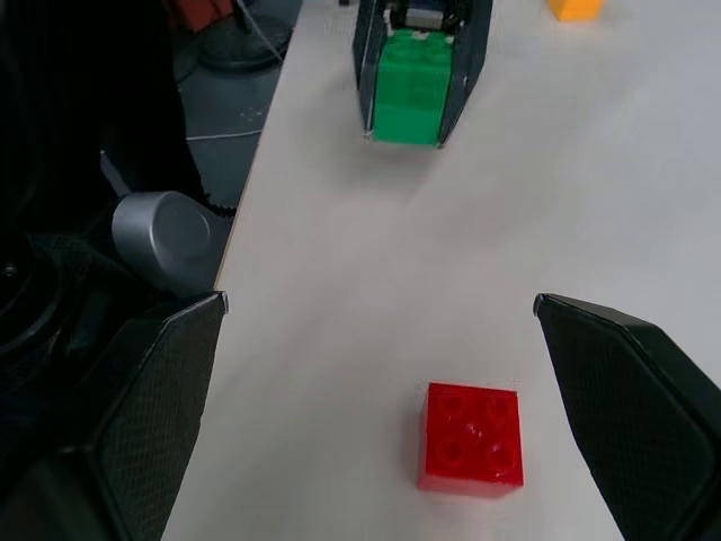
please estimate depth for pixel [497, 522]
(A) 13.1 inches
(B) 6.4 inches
B

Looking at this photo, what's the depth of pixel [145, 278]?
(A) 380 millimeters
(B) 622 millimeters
A

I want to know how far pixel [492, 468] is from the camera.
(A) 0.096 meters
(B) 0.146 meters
B

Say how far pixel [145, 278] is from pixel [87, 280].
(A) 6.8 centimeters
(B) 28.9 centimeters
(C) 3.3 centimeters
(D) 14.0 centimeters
A

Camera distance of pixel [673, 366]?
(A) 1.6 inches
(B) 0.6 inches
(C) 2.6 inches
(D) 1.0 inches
C

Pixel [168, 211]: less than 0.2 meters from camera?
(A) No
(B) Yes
A

